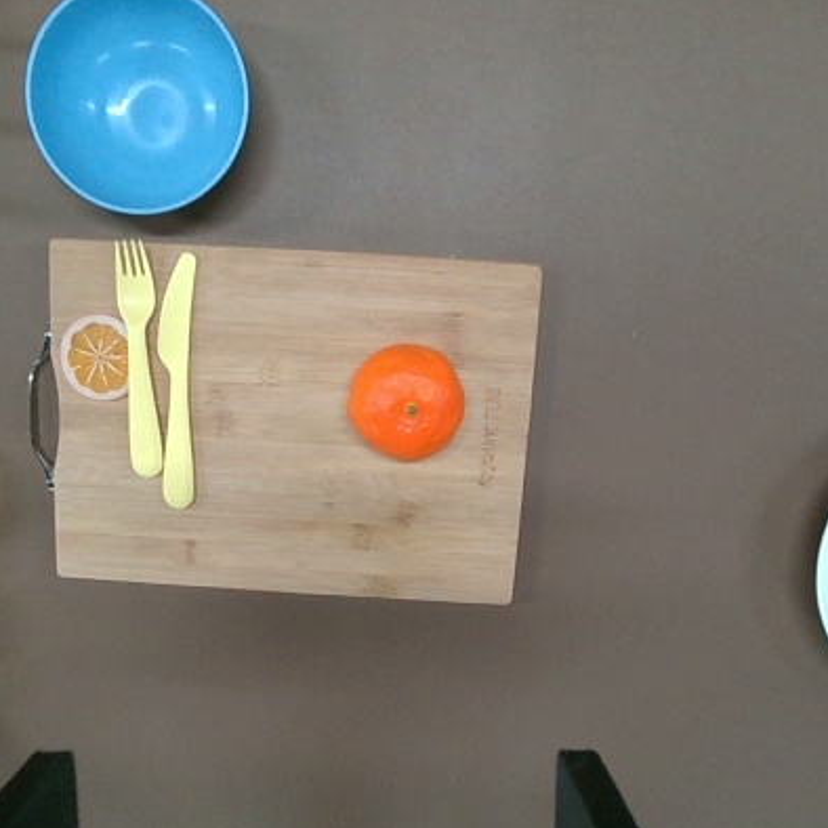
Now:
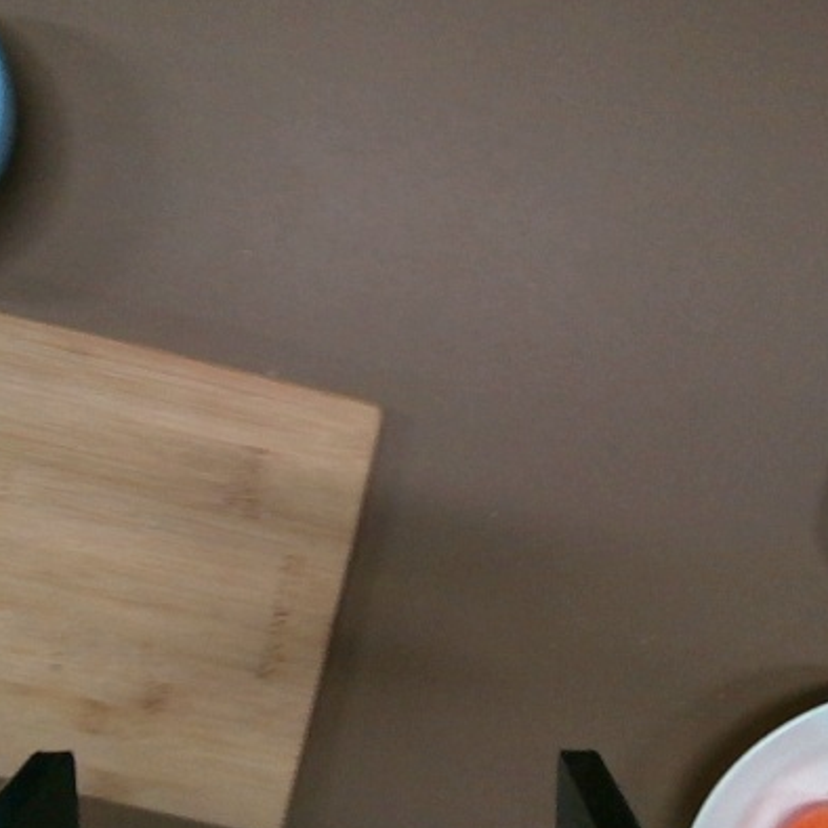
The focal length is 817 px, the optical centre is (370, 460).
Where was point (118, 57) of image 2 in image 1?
[304, 40]
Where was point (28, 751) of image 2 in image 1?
[318, 570]
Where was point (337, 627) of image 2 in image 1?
[529, 440]
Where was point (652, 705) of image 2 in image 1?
[775, 459]
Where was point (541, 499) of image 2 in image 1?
[668, 315]
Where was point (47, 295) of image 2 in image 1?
[278, 229]
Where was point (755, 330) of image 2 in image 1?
[814, 156]
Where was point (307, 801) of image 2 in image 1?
[526, 576]
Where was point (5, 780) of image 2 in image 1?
[303, 596]
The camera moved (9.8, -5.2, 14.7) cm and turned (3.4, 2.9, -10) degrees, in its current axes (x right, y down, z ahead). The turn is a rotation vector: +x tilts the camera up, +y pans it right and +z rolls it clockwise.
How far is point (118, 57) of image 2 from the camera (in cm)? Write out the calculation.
Match in image 1: (304, 40)
Lens distortion: small
Corrected for the turn = (304, 40) rotated by (-3.4, -2.9, 10) degrees = (333, 90)
Shift in x = 333 - 118 = 215 px
Pixels from centre = 333 - 370 = -37 px
Depth = (focal length · move right - pixels from centre · move ahead) / shift = (817 · 9.8 - (-37) · 14.7) / 215 = (8006.6 - (-543.9)) / 215 = 8550.5 / 215 = 39.8 cm
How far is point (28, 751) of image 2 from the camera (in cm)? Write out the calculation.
Match in image 1: (318, 570)
Lens distortion: small
Corrected for the turn = (318, 570) rotated by (-3.4, -2.9, 10) degrees = (253, 606)
Shift in x = 253 - 28 = 225 px
Pixels from centre = 253 - 370 = -117 px
Depth = (focal length · move right - pixels from centre · move ahead) / shift = (817 · 9.8 - (-117) · 14.7) / 225 = (8006.6 - (-1719.9)) / 225 = 9726.5 / 225 = 43.2 cm
